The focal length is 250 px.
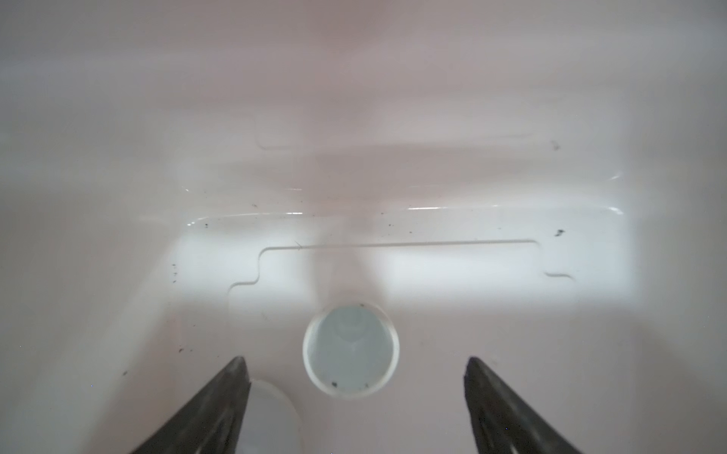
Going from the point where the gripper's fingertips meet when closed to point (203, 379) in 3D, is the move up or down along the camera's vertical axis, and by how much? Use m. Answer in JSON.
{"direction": "down", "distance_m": 0.039}

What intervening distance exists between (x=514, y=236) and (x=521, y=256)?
12 mm

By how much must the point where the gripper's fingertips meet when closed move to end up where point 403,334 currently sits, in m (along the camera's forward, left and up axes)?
(0.061, -0.030, -0.011)

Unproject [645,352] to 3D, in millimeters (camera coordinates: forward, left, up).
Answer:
(146, -167, -68)

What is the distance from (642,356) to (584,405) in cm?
4.2

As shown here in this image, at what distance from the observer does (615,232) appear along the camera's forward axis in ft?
0.495

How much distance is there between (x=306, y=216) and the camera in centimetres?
15.5

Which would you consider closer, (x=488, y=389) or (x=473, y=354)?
(x=488, y=389)

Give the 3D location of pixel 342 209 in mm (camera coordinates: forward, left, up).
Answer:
(155, 7, 10)

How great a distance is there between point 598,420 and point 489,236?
12.3 centimetres

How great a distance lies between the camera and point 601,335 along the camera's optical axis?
0.152m

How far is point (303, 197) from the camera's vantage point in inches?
6.14

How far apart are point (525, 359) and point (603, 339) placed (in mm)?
48

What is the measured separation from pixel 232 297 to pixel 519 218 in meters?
0.180

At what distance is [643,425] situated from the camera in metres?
0.147

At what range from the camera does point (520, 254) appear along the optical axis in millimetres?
153

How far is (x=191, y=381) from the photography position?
15.9cm

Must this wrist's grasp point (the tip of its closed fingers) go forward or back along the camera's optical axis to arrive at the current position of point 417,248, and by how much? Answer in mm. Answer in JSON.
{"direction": "forward", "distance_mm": 60}

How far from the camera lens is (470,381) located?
0.298 feet

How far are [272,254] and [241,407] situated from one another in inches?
3.18

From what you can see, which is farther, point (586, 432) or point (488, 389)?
point (586, 432)

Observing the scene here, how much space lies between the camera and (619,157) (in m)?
0.153

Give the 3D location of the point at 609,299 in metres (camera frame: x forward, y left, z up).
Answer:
(0.152, -0.153, -0.041)

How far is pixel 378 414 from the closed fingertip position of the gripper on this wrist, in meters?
0.086
